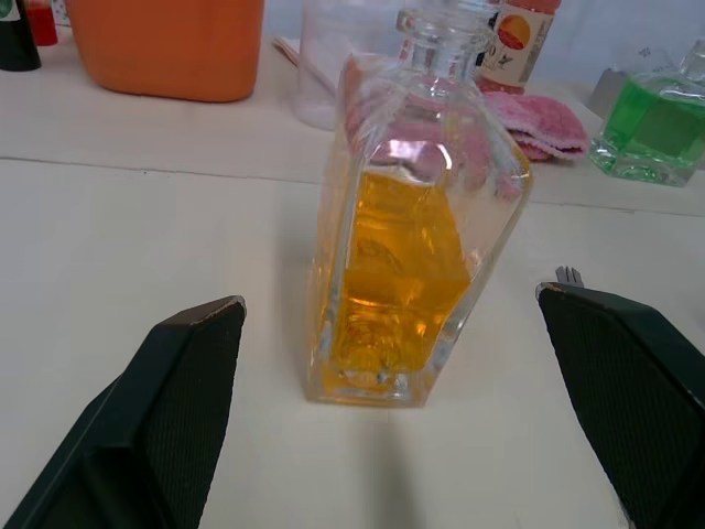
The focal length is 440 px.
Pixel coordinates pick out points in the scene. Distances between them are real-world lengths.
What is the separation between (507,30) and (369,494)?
520mm

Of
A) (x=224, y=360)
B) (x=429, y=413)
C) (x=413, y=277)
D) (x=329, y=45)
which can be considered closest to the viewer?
(x=224, y=360)

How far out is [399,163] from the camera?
12.6 cm

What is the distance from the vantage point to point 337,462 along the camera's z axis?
0.549 ft

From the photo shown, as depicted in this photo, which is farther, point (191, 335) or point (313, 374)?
point (313, 374)

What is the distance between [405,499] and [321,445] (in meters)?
0.037

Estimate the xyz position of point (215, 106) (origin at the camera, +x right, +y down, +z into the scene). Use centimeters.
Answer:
(-12.2, -14.2, 39.5)

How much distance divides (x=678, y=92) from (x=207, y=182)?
415 mm

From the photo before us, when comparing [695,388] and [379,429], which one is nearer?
[695,388]

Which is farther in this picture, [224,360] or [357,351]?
[357,351]

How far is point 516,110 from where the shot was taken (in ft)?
1.283

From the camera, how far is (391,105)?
0.430 feet

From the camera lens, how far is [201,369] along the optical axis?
0.073m

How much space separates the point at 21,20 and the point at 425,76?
1.301 feet

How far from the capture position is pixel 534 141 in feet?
1.317

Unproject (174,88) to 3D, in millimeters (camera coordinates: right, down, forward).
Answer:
(-153, -151, 378)

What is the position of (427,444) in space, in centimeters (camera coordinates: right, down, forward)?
(3.2, 7.5, 17.9)

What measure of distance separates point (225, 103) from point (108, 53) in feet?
0.323

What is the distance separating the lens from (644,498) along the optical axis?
0.066 meters

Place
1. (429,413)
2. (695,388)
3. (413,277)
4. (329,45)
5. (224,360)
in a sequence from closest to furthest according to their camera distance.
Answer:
(695,388)
(224,360)
(413,277)
(429,413)
(329,45)

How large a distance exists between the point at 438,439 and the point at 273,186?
20.2 centimetres

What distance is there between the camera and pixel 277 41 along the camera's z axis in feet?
1.798

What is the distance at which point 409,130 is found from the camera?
5.00 inches
